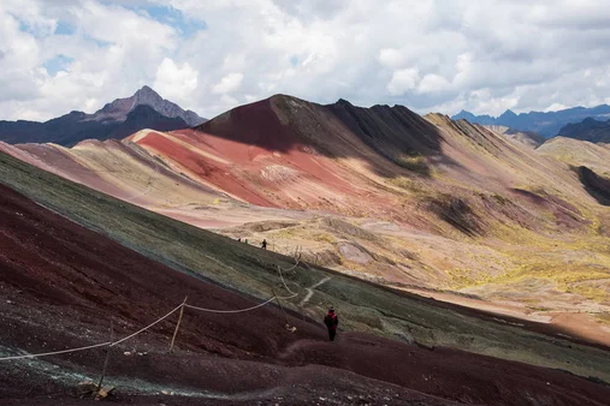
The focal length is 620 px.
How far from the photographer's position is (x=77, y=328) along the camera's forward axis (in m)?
21.1

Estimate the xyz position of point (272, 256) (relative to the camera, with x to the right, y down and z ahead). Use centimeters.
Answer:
(-281, 464, 5371)

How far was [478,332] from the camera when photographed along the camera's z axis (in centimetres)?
4893

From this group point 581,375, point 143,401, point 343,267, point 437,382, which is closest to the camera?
point 143,401

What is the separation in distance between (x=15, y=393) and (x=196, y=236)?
32.5 meters

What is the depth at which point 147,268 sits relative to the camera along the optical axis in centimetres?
3267

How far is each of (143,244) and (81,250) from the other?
8.03 m

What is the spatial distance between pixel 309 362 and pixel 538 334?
34473 mm

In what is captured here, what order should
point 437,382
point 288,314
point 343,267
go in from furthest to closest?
point 343,267 > point 288,314 > point 437,382

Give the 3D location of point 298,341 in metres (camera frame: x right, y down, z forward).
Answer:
(-0.31, 7.11, 31.72)

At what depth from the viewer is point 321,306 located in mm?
41913

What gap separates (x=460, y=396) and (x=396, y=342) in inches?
326

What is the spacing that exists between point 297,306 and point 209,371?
18714mm

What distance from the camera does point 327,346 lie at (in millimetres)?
30817

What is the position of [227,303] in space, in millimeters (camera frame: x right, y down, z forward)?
(-4112, 5370, 33128)

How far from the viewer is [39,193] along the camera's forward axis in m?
37.5

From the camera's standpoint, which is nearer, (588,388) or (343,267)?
(588,388)

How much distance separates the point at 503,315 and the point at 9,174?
49972 mm

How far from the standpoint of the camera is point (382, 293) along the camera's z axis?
5259 centimetres

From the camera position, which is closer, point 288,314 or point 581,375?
point 288,314

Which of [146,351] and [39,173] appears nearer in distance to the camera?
[146,351]

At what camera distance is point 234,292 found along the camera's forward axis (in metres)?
36.7

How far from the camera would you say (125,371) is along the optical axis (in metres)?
19.0
